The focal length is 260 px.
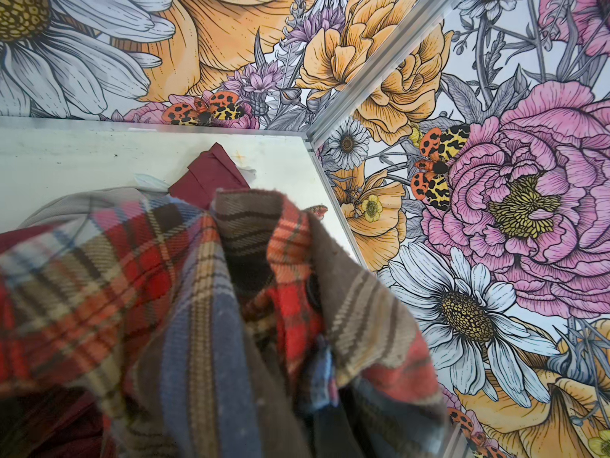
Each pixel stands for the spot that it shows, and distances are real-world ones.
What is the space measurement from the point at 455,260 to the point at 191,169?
20.68 inches

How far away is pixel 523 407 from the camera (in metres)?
0.50

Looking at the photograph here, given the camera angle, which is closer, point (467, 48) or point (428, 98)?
point (467, 48)

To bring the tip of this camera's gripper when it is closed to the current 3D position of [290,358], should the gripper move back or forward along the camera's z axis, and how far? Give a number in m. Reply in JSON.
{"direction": "back", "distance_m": 0.025}

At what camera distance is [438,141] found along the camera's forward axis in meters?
0.51

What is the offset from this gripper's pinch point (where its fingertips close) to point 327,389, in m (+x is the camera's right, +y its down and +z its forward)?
(0.008, -0.010, -0.029)

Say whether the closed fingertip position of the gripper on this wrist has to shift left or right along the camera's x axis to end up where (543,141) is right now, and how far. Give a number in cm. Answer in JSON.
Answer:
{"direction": "right", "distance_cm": 37.7}

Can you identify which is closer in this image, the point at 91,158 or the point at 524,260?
the point at 91,158

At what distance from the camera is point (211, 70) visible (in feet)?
1.31

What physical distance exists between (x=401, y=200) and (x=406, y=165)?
7.5cm

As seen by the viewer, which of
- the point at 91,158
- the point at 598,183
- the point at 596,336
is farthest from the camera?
the point at 596,336

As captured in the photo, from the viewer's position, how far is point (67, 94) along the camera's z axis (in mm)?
334

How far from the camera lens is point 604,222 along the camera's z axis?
0.38m

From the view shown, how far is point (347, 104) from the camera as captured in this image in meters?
0.61

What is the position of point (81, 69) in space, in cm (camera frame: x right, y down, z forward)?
(-28.4, -18.9, 31.5)

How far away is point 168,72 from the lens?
37.1 cm

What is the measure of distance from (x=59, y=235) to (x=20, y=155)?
0.37m

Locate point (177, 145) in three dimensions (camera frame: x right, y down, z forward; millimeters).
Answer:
(-219, -133, 432)

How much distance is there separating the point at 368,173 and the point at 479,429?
0.57 m

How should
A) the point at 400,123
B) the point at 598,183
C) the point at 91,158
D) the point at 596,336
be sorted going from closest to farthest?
1. the point at 91,158
2. the point at 598,183
3. the point at 596,336
4. the point at 400,123

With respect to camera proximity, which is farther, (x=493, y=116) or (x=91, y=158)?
(x=493, y=116)

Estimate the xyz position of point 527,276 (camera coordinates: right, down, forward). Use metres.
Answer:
(0.386, 0.077, 0.457)

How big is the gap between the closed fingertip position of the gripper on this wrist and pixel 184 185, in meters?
0.36

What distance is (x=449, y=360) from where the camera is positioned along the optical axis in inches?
22.93

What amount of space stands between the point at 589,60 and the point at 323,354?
0.54m

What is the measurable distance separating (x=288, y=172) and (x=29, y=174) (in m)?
0.40

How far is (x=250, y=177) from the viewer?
488 mm
